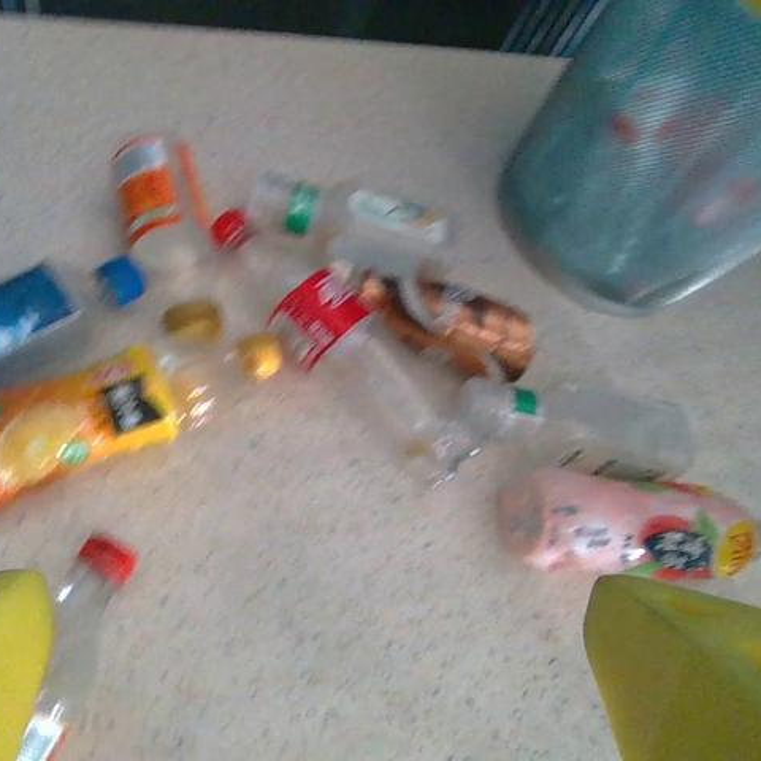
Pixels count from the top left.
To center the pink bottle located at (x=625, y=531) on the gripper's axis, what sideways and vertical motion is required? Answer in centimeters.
Right: 20.3 centimeters / down: 20.0 centimeters.
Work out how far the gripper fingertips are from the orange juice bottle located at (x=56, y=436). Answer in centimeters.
27.7 centimeters.
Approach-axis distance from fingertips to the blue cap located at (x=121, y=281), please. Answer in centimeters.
31.7 centimeters.
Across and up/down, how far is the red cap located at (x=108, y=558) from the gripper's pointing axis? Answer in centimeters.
Left: 10.9 centimeters / down: 15.9 centimeters.
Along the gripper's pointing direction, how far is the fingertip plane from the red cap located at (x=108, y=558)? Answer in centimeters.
17.7 centimeters.
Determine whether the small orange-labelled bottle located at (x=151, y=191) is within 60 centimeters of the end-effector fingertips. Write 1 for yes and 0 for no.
1
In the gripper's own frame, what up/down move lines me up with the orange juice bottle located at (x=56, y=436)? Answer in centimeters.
Down: 10.6 centimeters.
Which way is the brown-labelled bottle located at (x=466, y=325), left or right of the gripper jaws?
Right.
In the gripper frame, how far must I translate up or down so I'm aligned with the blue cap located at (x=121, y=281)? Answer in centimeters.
Down: 5.3 centimeters.
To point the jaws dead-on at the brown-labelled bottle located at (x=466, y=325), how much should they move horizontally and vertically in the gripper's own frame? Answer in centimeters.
Right: 10.7 centimeters / down: 9.4 centimeters.
